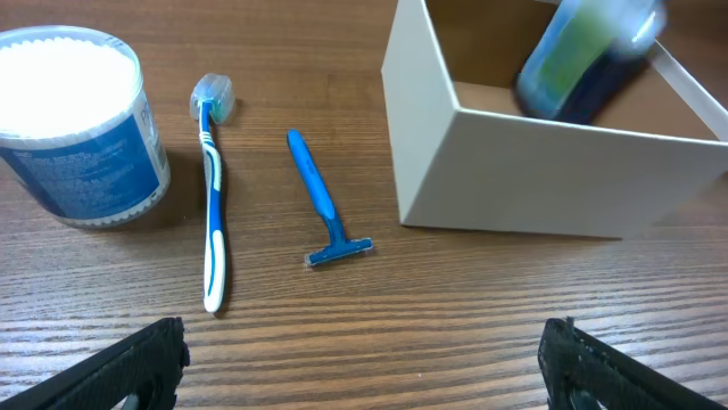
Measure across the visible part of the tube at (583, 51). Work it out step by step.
Actual size ≈ 8.2 cm
Endpoints: (546, 29), (631, 80)
Apparent size = √((631 - 546)² + (80 - 29)²) = 99 px
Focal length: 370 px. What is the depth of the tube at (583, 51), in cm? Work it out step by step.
Distance = focal length × actual size / apparent size = 370 × 8.2 / 99 = 30.6 cm
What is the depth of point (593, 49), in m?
0.278
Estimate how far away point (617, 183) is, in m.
0.235
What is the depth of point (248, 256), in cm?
22.6
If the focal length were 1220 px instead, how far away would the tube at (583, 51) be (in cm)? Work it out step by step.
Distance = focal length × actual size / apparent size = 1220 × 8.2 / 99 = 101.1 cm
